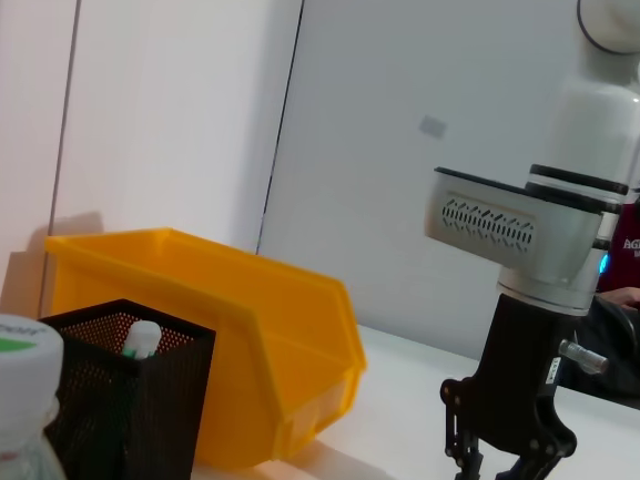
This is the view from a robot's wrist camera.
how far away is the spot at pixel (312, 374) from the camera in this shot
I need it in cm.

around 52.5 centimeters

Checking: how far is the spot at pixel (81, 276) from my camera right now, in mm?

around 462 millimeters

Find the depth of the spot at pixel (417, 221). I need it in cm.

around 81.7 centimeters

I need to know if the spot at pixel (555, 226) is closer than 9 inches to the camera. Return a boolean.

false

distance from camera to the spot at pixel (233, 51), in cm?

around 70.1 centimeters

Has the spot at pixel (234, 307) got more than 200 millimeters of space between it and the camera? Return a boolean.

true

